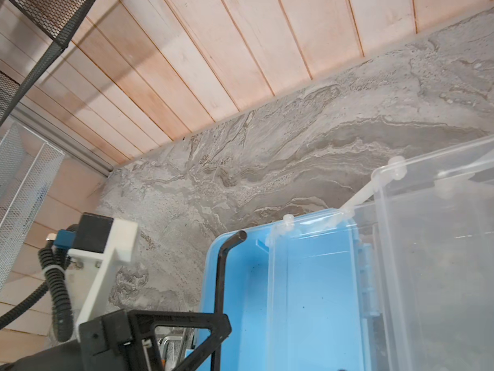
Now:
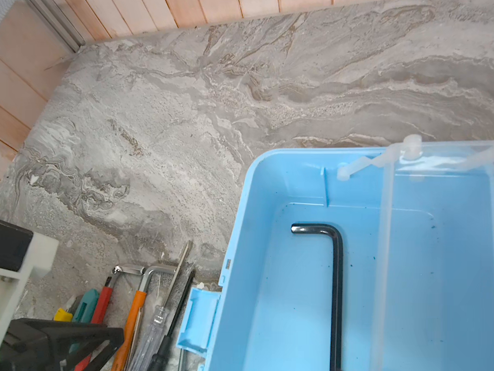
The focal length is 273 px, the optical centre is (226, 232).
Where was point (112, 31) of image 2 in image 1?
[129, 155]
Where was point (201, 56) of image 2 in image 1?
[187, 161]
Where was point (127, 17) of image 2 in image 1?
[136, 144]
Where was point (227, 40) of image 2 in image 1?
[203, 145]
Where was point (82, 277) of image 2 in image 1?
hidden
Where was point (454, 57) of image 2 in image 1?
[357, 120]
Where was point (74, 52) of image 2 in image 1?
[106, 177]
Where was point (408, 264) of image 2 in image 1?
[343, 297]
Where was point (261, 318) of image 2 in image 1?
[244, 365]
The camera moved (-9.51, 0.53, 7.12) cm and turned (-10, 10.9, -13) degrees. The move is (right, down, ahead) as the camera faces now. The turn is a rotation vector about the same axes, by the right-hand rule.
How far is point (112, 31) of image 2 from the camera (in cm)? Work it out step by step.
Match in image 1: (129, 155)
Lens distortion: small, but non-square pixels can throw off triangulation
Estimated depth ~ 57.8 cm
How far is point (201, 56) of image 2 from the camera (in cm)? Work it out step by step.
Match in image 1: (187, 161)
Lens distortion: small, but non-square pixels can throw off triangulation
Estimated depth ~ 42.2 cm
